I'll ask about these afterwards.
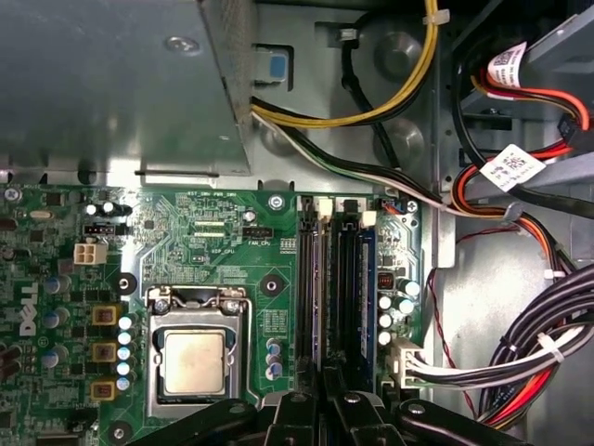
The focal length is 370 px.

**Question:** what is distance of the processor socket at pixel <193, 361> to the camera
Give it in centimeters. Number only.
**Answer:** 18.3

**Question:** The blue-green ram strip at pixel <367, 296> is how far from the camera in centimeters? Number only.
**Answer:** 17.1

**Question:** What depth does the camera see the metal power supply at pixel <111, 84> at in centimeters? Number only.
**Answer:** 8.2

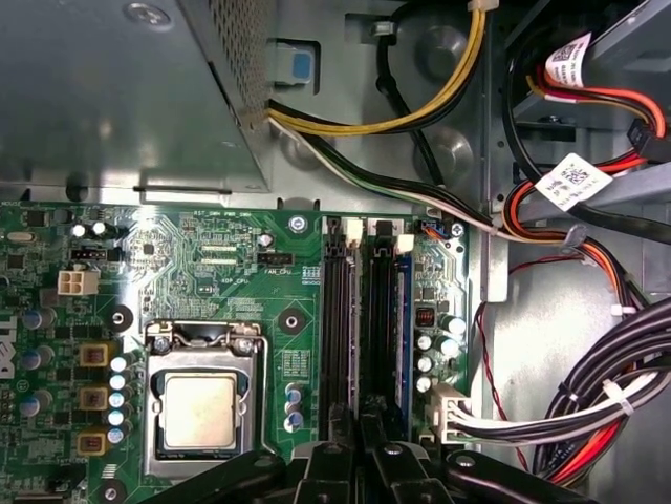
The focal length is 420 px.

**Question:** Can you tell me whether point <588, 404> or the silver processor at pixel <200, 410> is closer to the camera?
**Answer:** point <588, 404>

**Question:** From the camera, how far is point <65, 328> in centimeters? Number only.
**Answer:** 17.7

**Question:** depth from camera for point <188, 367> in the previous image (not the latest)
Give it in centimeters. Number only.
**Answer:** 18.2

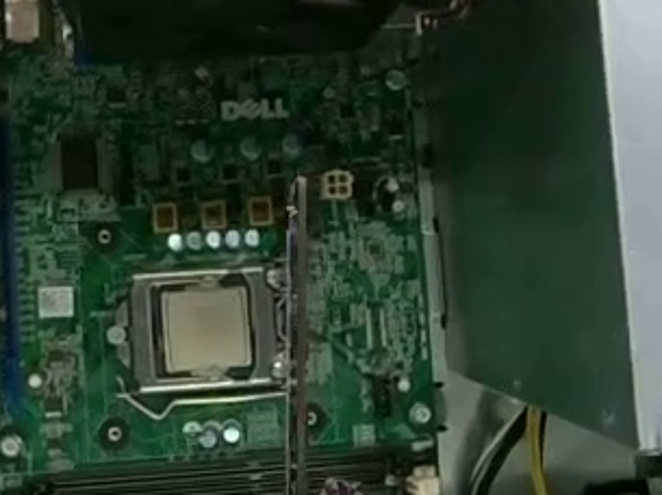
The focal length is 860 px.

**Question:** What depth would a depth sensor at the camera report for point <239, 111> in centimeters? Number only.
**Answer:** 33.7

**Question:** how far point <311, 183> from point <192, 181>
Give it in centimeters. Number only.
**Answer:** 4.7

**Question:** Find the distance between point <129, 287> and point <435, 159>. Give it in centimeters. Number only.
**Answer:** 13.2

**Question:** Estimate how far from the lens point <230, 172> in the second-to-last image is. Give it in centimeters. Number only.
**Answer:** 15.2

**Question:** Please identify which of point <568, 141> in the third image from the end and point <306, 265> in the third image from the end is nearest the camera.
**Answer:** point <568, 141> in the third image from the end

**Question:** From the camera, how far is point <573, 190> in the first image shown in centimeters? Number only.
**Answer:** 14.7

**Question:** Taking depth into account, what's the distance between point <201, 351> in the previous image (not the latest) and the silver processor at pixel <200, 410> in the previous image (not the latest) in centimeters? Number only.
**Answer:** 2.5

